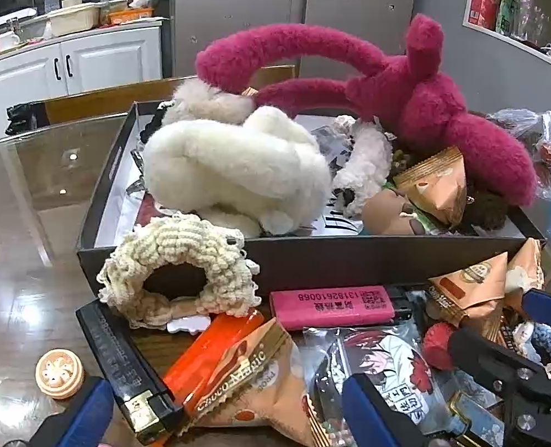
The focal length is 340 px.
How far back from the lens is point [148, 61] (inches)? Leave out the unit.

53.2

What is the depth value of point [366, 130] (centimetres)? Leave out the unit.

26.9

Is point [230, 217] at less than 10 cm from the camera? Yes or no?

No

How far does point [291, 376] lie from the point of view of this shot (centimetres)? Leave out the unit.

11.4

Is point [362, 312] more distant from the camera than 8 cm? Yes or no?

Yes

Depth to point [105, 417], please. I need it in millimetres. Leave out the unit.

88

